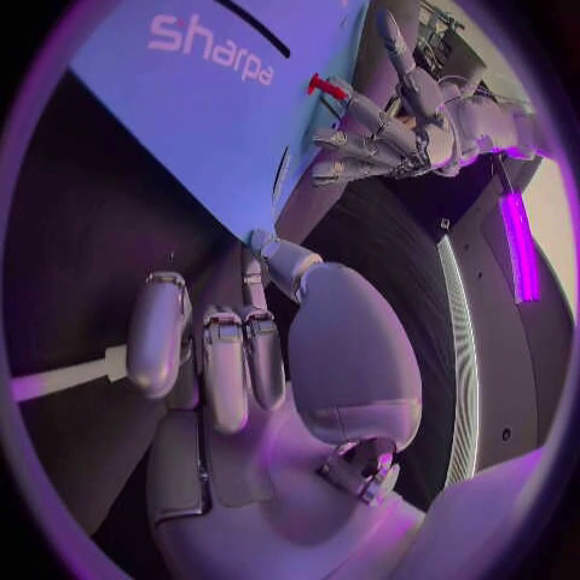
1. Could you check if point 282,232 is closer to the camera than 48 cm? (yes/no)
yes
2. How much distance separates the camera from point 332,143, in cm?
approximately 14.3 cm
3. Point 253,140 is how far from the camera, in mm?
approximately 86 mm
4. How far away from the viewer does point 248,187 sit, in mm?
approximately 111 mm
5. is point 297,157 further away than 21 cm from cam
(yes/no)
no
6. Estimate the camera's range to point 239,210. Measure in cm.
approximately 11.7 cm
